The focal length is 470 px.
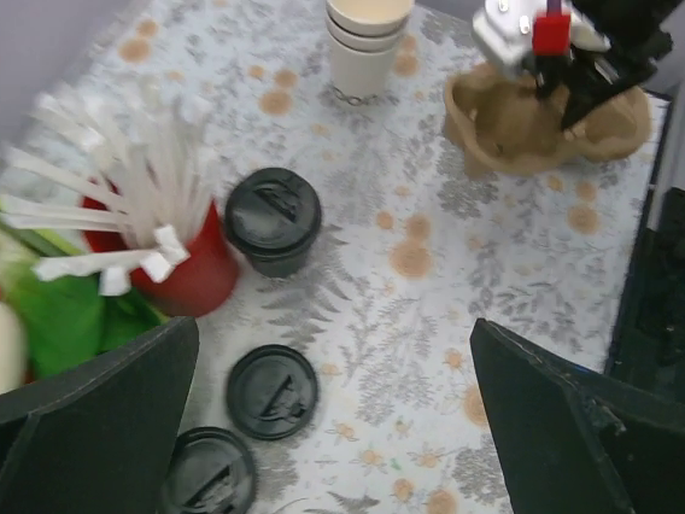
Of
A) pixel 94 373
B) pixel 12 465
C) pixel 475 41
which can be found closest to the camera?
pixel 12 465

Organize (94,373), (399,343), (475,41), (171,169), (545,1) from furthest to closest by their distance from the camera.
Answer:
(399,343) > (171,169) > (475,41) > (545,1) > (94,373)

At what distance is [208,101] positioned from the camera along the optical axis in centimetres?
59.6

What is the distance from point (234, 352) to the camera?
48.3 centimetres

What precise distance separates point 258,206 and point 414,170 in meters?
0.235

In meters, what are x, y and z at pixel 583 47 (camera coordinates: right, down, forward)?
(0.155, -0.135, 0.307)

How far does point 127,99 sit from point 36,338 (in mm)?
198

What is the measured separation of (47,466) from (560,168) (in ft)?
2.063

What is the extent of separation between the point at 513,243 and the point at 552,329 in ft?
0.352

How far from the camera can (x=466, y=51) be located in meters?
0.656

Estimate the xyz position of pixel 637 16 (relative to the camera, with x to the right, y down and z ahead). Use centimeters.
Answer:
(18.5, -15.1, 30.0)

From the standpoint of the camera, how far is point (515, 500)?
11.3 centimetres

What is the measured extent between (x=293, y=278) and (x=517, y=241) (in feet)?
0.864

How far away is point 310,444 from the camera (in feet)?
1.492

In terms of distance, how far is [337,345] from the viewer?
0.493 meters

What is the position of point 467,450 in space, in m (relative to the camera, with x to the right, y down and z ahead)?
(0.124, 0.192, 0.462)

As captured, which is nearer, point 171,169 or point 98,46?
point 171,169

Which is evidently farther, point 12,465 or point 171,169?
point 171,169

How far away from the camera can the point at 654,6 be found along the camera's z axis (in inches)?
11.61

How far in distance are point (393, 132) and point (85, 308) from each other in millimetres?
405

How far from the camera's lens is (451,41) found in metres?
0.661

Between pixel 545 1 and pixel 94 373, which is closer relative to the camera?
pixel 94 373

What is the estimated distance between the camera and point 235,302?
0.503 metres
